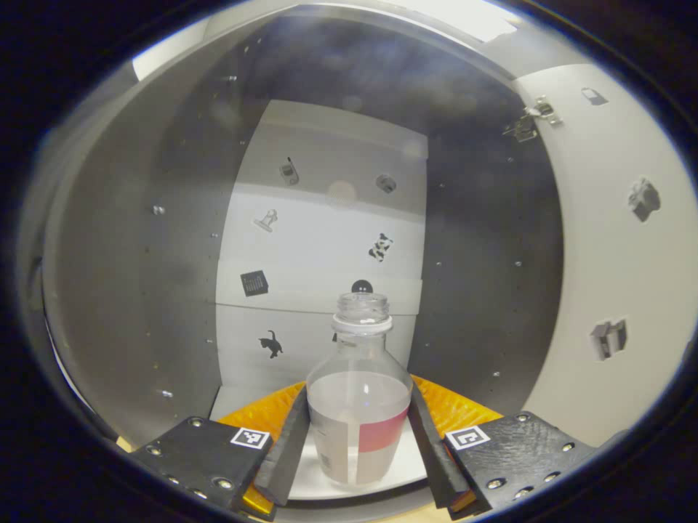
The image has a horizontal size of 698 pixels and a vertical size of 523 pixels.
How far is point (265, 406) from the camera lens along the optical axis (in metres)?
0.091

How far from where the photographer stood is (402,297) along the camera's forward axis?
42.8 centimetres

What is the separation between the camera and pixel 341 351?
0.363 ft

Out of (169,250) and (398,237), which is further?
(398,237)

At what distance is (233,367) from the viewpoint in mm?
330

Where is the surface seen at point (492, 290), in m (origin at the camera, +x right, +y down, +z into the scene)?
(0.197, 0.044, 0.274)

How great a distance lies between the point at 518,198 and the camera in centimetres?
24.1

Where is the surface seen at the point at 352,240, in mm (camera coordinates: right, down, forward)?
(6, -43, 408)

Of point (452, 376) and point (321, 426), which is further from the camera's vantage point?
point (452, 376)

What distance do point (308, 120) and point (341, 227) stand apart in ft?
0.881

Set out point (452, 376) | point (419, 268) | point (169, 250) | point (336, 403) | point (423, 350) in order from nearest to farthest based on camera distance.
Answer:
point (336, 403)
point (169, 250)
point (452, 376)
point (423, 350)
point (419, 268)

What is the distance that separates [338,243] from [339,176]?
146mm

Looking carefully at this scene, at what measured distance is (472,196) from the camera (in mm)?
330

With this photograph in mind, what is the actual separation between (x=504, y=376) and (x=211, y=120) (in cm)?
47.0

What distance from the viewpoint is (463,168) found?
35.0cm

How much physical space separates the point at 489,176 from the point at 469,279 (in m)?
0.189

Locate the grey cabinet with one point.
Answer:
[113,290]

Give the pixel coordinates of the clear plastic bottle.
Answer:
[360,396]

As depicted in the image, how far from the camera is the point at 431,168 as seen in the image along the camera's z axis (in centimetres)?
44.8
